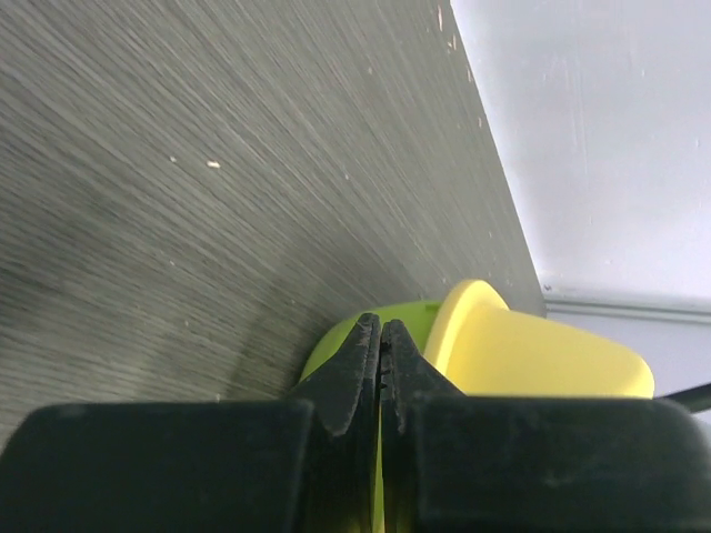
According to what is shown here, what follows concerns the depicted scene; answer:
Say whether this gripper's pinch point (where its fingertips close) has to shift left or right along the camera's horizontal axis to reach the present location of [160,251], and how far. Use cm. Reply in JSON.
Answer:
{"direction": "left", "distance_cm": 7.6}

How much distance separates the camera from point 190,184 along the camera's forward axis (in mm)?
184

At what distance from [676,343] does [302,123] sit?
93.9 centimetres

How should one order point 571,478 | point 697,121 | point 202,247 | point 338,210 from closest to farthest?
point 571,478, point 202,247, point 338,210, point 697,121

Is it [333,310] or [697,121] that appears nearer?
[333,310]

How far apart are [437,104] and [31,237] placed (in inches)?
12.88

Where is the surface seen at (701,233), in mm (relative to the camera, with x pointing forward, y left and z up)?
(663, -505, 48)

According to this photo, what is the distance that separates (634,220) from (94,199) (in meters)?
0.71

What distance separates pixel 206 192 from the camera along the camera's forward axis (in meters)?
0.19

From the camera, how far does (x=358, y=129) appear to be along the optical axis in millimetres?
288

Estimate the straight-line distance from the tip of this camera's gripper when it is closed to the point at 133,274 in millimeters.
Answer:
84

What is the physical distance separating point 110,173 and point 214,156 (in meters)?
0.04

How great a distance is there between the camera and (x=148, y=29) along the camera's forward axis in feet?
0.55

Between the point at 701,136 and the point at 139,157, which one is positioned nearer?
the point at 139,157

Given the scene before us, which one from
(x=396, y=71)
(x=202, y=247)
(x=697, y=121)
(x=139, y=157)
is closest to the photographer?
(x=139, y=157)

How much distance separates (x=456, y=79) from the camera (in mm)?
436

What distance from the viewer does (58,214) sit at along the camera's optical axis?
0.472 feet

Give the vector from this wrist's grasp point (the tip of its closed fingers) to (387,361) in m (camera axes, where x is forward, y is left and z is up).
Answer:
(-0.045, 0.000, -0.002)

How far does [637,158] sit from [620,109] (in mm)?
91

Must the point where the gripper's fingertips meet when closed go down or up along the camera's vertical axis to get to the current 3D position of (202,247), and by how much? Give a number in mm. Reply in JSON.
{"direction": "up", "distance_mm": 26}

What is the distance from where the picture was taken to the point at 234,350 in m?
0.21

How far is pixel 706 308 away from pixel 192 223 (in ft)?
3.27

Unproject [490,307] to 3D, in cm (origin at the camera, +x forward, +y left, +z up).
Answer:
(21.8, -6.3, -1.9)

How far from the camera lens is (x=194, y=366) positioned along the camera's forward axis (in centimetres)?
18.9

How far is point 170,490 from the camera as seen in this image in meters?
0.03

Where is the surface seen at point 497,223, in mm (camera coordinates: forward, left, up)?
(589, -177, 53)
